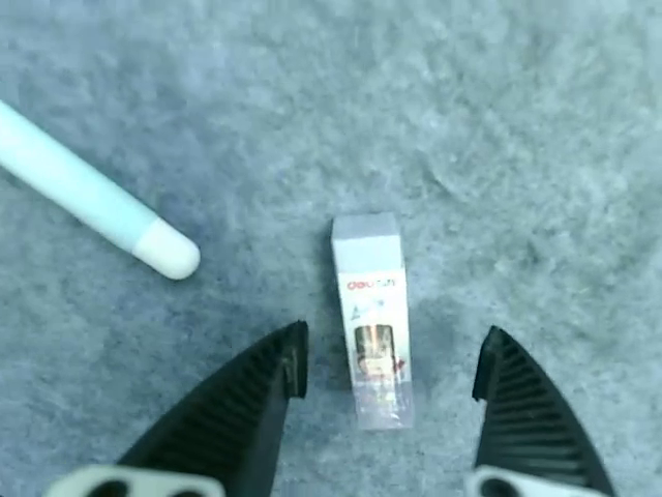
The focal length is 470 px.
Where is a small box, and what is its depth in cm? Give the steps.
Location: (372, 320)
Opposite edges: (344, 326), (407, 317)
Size in pixels = sqrt((407 - 344)^2 + (326 - 317)^2) = 64 px
Physical size ≈ 1.7 cm
Depth = focal length * physical size / size in pixels = 470 * 1.7 / 64 = 12.5 cm
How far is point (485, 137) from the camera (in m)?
0.118
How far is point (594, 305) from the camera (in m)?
0.139
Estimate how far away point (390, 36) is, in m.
0.108
